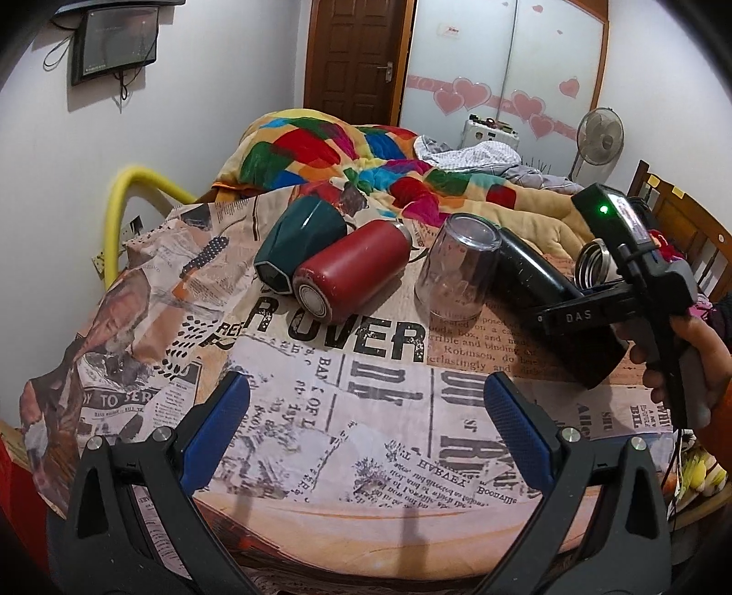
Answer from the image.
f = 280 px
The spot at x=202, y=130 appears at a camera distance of 1165mm.
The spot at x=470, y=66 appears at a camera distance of 1392mm.
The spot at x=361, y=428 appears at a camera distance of 186mm.
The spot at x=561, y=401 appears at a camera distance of 200mm.
